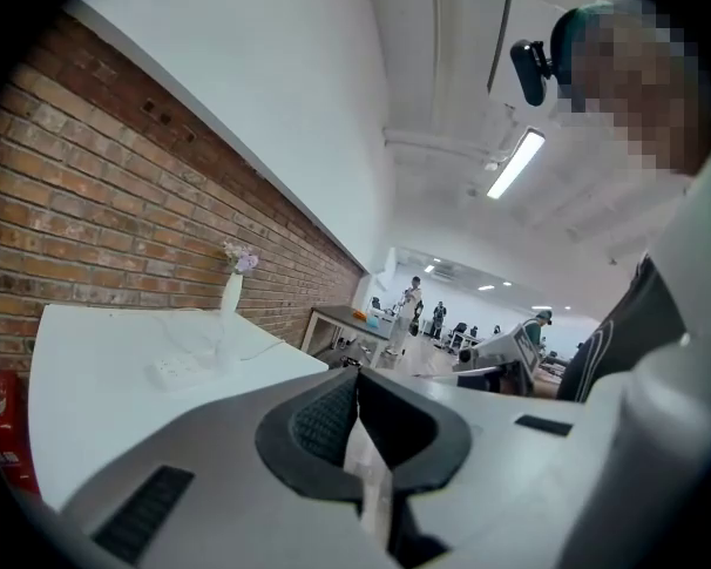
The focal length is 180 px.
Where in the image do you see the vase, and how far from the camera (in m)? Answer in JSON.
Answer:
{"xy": [230, 295], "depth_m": 0.713}

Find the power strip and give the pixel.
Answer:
(184,363)

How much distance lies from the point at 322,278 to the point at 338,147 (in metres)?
1.214

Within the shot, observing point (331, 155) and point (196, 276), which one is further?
point (331, 155)

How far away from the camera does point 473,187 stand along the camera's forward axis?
2182 mm

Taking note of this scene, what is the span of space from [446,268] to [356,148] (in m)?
4.833

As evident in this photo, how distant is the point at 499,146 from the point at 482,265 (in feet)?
7.872

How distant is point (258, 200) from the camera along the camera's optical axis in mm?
798

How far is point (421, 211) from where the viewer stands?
3402mm

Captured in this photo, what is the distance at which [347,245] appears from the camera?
183.5 cm

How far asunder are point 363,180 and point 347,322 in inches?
56.91

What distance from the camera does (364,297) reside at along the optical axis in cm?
346.9

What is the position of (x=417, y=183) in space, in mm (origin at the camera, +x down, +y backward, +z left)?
(-1862, -2896, -1131)

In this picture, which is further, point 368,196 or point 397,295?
point 397,295

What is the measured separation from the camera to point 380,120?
145.5cm

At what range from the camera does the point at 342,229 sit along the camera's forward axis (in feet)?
5.133

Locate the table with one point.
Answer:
[88, 379]

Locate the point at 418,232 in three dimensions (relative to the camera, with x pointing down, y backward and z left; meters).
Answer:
(-1.060, -3.431, -1.285)

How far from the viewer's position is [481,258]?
3154 mm

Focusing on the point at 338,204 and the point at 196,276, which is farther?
the point at 338,204
